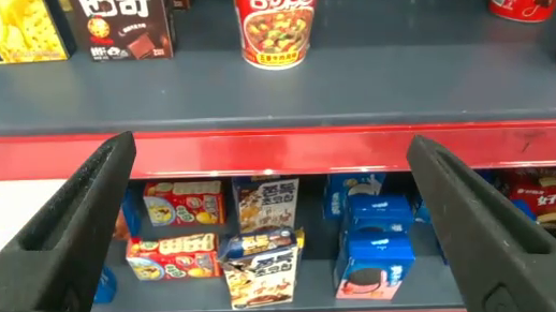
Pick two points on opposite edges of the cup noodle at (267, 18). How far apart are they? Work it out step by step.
Real size ≈ 6.9 cm
Edges: (238, 18), (312, 18)
Apparent size = 312 - 238 = 74 px
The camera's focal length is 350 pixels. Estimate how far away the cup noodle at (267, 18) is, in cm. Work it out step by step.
Distance from the camera = focal length · real size / apparent size = 350 · 6.9 / 74 = 32.6 cm
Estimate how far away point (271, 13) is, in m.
0.307
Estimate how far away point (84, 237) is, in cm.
8.6
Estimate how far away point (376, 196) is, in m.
0.593
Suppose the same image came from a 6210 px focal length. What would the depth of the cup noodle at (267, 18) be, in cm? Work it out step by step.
Distance from the camera = focal length · real size / apparent size = 6210 · 6.9 / 74 = 579.0 cm
